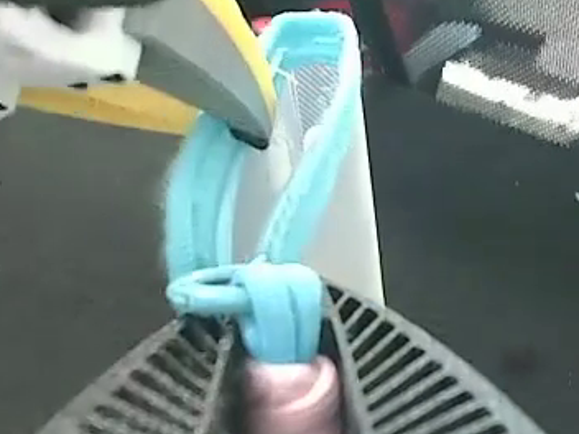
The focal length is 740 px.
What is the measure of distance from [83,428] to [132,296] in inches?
14.22

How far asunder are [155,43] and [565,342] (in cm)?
30.3

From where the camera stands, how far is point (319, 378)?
4.52 inches

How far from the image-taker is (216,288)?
0.121 metres

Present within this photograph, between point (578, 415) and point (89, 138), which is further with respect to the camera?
point (89, 138)

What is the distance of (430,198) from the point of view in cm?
49.0

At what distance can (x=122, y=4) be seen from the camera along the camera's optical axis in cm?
13.0

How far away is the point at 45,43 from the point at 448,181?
1.324 feet

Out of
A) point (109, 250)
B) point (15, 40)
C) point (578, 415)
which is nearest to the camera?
point (15, 40)

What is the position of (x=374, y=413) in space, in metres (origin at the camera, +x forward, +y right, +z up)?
(0.098, 0.011, -0.025)

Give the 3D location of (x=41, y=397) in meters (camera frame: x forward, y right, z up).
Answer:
(0.399, -0.125, -0.091)

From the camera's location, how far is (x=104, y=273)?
471mm

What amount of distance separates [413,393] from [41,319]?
1.249ft

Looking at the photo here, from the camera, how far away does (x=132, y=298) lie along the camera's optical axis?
1.473 ft

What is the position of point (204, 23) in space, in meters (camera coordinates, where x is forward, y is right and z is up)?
(0.154, -0.018, 0.040)

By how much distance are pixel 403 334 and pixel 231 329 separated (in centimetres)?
2.7

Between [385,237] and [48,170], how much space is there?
10.69 inches

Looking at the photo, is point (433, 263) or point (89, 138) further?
point (89, 138)

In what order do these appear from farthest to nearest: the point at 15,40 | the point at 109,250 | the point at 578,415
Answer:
1. the point at 109,250
2. the point at 578,415
3. the point at 15,40

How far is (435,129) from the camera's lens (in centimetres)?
56.0

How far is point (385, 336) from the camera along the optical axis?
116 mm

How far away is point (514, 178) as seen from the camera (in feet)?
1.628

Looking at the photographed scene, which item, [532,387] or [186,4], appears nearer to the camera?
[186,4]
